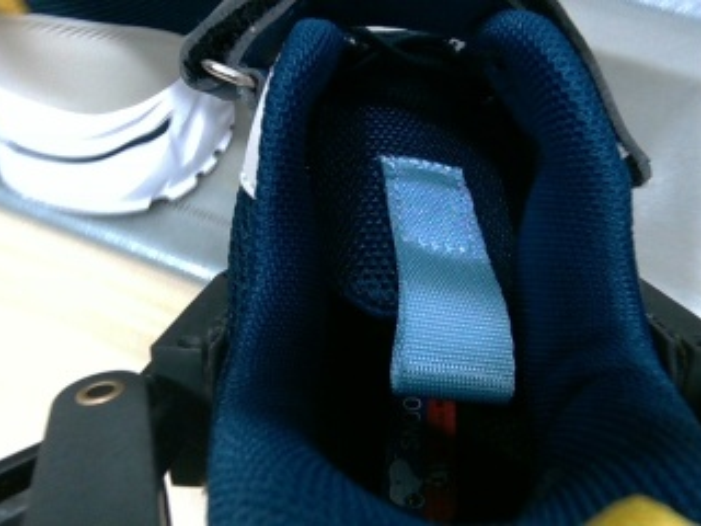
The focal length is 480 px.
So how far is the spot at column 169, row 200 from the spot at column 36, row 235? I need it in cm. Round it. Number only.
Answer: 5
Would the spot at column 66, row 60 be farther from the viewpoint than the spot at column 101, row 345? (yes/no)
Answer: No
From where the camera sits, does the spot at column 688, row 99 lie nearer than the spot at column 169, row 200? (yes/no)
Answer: No
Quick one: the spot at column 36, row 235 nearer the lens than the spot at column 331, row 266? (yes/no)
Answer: No
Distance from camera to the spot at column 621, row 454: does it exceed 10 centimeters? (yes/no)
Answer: No
